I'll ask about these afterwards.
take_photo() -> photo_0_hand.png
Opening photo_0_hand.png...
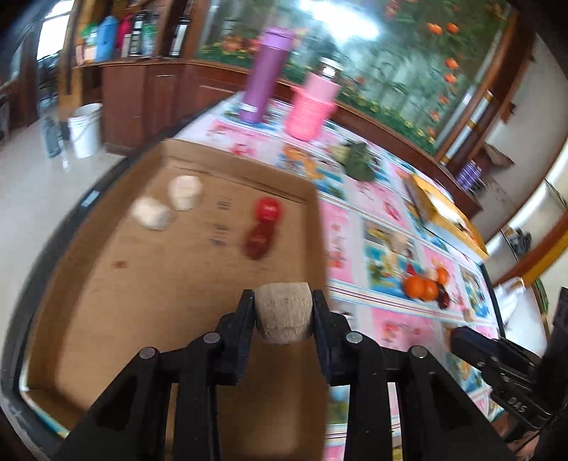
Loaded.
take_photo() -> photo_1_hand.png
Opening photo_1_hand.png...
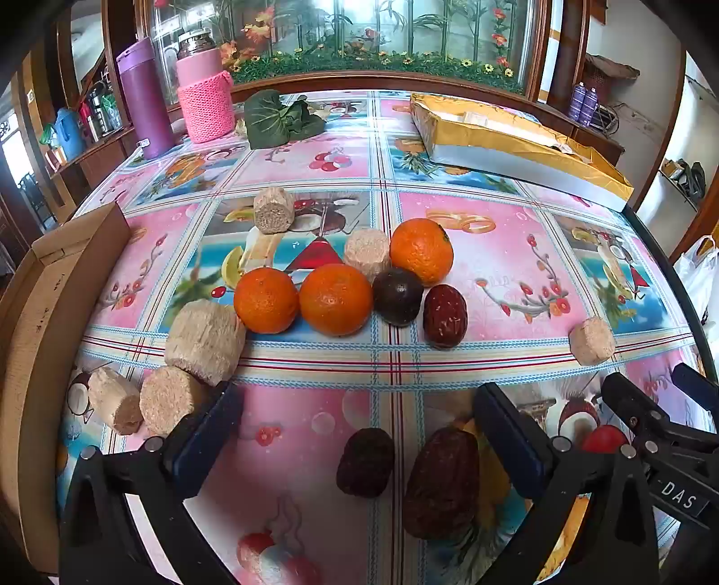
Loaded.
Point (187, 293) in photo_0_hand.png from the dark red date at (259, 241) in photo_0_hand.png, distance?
3.0 in.

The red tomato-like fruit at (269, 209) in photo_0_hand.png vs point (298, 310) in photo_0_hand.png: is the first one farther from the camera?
Yes.

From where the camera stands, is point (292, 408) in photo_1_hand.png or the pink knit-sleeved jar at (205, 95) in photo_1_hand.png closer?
Point (292, 408) in photo_1_hand.png.

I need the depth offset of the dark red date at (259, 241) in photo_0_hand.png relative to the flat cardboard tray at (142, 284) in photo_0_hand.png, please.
1.7 in.

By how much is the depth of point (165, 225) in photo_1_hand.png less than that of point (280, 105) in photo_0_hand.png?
13.5 in.

